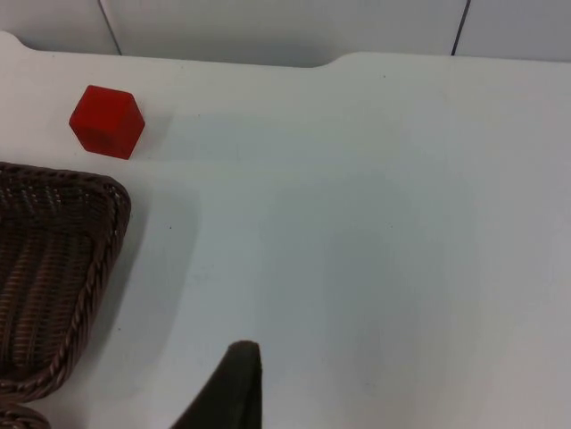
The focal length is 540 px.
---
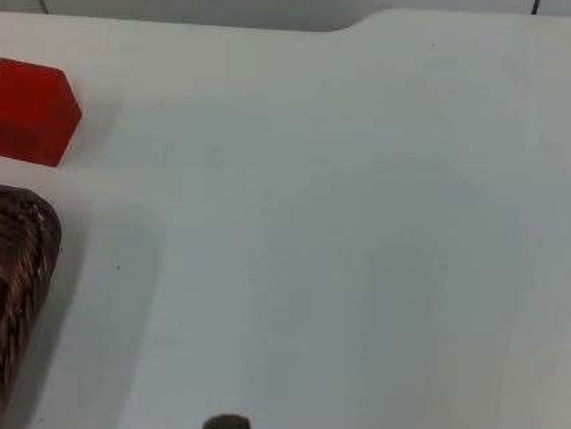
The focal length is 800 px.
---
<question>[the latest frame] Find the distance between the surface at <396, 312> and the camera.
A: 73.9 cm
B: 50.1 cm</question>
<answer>B</answer>
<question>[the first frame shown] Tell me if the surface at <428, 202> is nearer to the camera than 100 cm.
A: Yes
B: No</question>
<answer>A</answer>
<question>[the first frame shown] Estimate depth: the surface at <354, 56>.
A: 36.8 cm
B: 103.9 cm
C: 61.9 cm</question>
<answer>C</answer>
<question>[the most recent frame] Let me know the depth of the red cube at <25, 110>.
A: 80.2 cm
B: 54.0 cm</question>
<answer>B</answer>
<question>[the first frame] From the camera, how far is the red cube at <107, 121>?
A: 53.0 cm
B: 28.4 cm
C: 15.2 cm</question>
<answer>A</answer>
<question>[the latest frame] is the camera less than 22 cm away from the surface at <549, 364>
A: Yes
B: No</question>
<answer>B</answer>
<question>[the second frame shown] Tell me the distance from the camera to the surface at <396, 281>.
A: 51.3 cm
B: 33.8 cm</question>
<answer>A</answer>
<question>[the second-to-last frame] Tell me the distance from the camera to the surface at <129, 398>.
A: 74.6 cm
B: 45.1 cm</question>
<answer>B</answer>
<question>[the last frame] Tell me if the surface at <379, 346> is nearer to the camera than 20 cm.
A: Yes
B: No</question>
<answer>B</answer>
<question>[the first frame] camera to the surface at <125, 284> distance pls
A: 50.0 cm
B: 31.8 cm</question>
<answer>A</answer>
